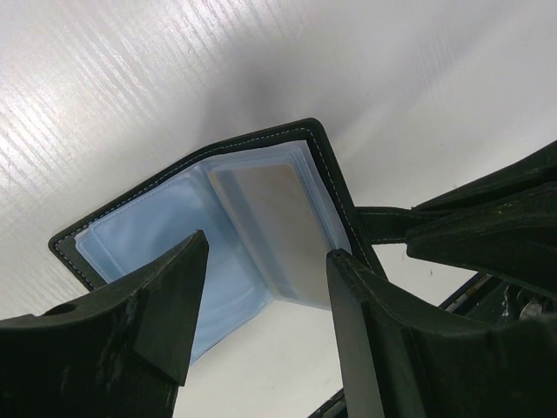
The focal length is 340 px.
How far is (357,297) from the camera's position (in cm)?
9.3

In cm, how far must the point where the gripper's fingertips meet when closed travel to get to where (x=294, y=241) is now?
1.7

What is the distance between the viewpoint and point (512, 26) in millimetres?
224

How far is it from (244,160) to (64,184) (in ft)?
0.28

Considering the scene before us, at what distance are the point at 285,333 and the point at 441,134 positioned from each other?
0.558 ft

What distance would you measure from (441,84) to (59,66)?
0.21 meters

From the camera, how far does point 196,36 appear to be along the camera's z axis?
0.16 m

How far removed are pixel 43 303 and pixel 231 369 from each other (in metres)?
0.12

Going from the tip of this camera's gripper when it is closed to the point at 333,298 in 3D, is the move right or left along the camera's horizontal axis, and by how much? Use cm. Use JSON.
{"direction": "right", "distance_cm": 2.7}

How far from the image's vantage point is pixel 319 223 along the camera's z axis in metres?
0.14

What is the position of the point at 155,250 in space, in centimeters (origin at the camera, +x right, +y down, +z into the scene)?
(-6.3, 1.9, 17.1)

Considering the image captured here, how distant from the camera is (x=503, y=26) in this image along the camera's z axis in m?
0.22

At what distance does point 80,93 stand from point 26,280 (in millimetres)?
92

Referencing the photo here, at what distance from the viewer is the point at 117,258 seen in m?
0.17

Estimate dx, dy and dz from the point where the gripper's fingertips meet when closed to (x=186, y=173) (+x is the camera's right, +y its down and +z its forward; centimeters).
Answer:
(-4.0, -3.8, 1.8)

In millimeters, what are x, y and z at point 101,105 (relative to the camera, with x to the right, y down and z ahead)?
(-80, -48, 151)

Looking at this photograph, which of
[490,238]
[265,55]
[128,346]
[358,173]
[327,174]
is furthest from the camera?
[358,173]

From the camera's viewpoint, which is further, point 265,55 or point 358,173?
point 358,173

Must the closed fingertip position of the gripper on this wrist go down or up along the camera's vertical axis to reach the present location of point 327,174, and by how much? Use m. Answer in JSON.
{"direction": "up", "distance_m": 0.033}

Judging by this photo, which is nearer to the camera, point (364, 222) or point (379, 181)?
point (364, 222)

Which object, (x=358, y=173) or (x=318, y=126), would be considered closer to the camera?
(x=318, y=126)

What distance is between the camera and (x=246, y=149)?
149 mm

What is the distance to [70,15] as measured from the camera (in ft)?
0.45

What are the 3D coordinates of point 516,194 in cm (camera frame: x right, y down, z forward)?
(6.8, -0.5, 9.8)

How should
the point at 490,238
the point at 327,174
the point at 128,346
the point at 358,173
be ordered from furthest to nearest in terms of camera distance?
the point at 358,173
the point at 327,174
the point at 490,238
the point at 128,346

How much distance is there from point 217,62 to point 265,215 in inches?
3.06

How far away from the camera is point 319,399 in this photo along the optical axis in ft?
0.85
